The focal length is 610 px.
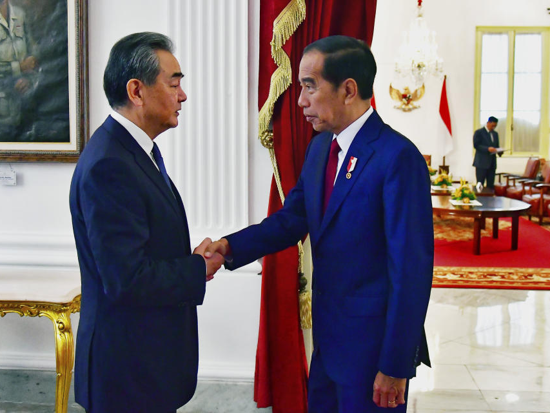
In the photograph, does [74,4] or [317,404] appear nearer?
[317,404]

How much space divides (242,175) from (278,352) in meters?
0.92

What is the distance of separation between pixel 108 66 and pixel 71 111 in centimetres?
166

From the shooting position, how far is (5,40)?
10.9 ft

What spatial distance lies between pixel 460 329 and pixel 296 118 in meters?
2.77

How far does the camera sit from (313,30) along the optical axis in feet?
9.63

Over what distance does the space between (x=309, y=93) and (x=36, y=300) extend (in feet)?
5.45

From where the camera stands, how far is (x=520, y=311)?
545 centimetres

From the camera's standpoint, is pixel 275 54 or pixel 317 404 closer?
pixel 317 404

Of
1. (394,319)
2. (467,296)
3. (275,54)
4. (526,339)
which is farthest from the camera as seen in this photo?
(467,296)

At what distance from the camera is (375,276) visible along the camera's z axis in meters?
1.90

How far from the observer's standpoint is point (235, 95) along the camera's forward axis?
3.17 meters

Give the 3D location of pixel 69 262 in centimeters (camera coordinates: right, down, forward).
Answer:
(-113, 31, 338)

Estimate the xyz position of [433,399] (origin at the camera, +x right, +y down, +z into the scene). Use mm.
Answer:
(923, 1123, 3576)

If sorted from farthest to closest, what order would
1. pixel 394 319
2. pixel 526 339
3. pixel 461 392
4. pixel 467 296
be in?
pixel 467 296
pixel 526 339
pixel 461 392
pixel 394 319

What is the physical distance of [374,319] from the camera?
6.21 feet

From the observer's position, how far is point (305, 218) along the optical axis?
2.36 meters

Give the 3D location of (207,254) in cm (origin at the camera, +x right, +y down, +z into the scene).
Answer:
(-23, 17, 211)

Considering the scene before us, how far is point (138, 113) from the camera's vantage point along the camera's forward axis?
1.82 meters

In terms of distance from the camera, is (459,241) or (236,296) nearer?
(236,296)

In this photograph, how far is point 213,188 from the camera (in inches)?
127

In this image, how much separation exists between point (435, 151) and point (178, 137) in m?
10.4

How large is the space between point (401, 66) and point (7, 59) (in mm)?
9921
